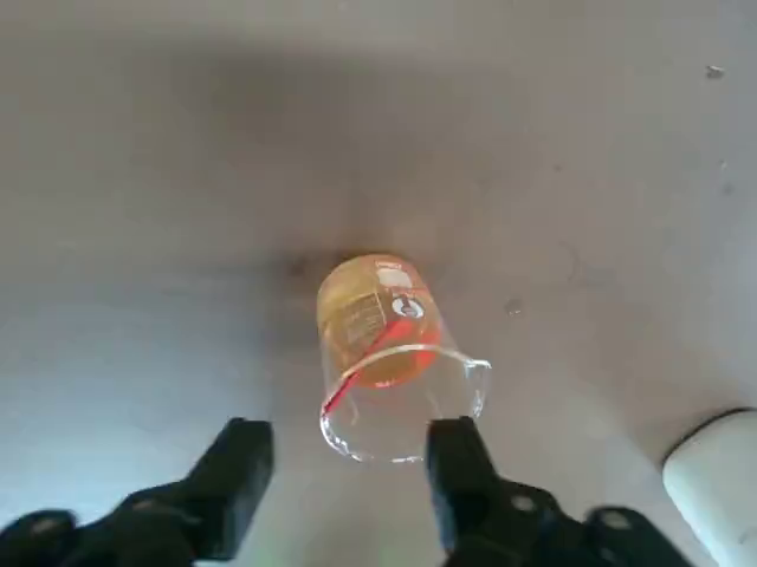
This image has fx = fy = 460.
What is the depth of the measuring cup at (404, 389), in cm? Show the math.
True size ≈ 10.9 cm
Endpoints: (401, 260), (407, 459)
Size in the image = √((407 − 401)² + (459 − 260)²) = 199 px
Depth = focal length × true size ÷ size in the image = 460 × 10.9 ÷ 199 = 25.2 cm
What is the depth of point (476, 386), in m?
0.222
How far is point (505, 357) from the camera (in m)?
0.340
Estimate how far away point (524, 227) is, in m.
0.282
